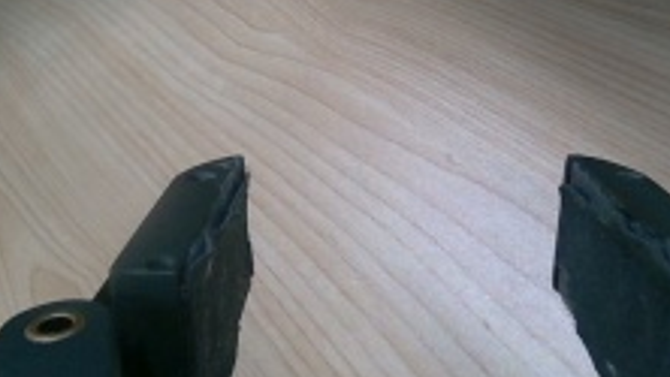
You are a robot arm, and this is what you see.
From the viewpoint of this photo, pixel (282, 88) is 9.8 inches away.
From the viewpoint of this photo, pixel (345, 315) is 7.5 inches away.
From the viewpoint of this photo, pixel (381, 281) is 7.5 inches away.
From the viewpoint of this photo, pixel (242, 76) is 10.3 inches away.
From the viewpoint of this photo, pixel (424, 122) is 8.5 inches away.
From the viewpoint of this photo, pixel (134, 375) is 2.8 inches away.
